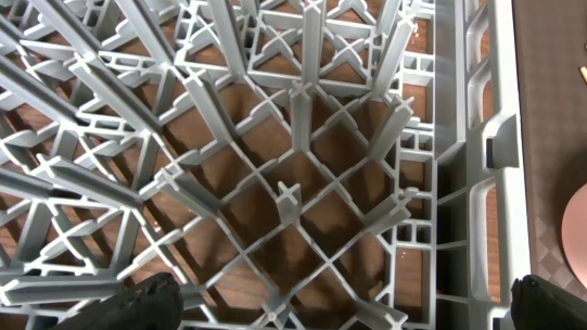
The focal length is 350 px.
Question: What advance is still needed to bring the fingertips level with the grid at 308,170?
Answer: Around 16.1 cm

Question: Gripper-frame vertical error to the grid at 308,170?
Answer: Down 4.1 cm

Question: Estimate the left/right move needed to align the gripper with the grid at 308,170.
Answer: Left 2.5 cm

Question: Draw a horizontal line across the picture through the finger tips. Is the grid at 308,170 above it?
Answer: Yes

